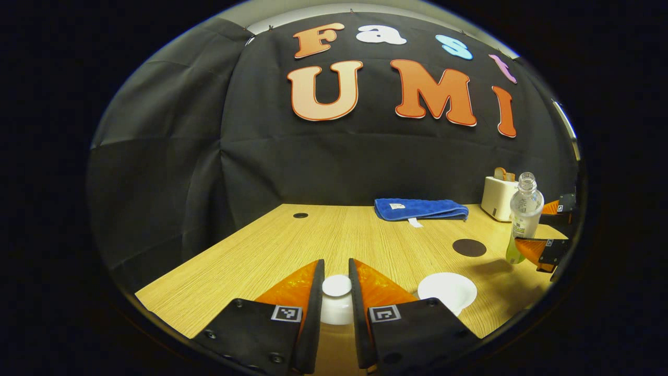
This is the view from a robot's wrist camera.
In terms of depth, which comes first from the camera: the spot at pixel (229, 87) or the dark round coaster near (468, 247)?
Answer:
the dark round coaster near (468, 247)
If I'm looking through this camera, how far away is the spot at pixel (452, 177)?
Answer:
573mm
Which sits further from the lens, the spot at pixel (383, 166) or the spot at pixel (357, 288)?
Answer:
the spot at pixel (383, 166)
